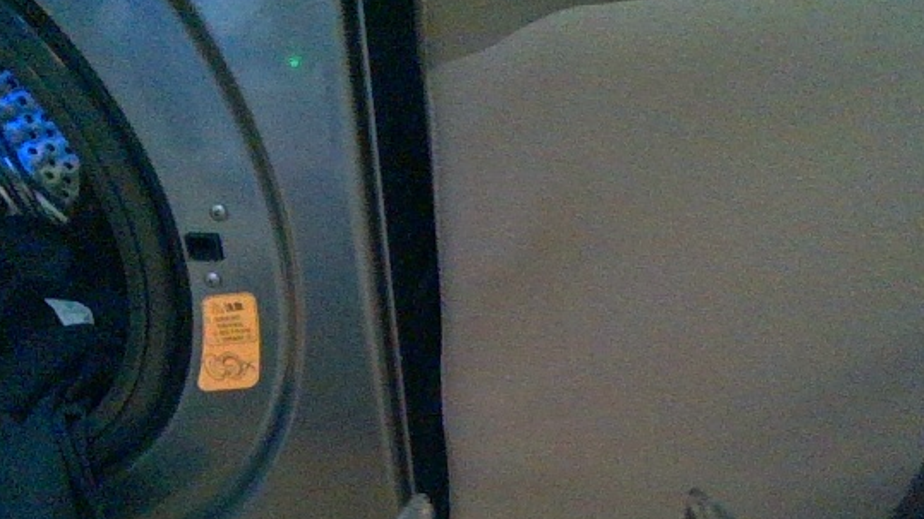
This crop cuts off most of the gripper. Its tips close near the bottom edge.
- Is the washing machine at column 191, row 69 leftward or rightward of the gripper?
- Looks like left.
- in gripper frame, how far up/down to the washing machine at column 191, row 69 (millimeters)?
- Move the gripper 30 millimeters up.
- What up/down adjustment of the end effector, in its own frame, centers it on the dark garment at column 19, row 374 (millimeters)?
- It's 140 millimeters down.
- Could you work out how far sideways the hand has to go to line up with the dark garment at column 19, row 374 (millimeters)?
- Looks like 285 millimeters to the left.
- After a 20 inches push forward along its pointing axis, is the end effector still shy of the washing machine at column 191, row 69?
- No
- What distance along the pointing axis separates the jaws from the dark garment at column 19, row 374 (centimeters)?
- Approximately 26.4 centimeters.
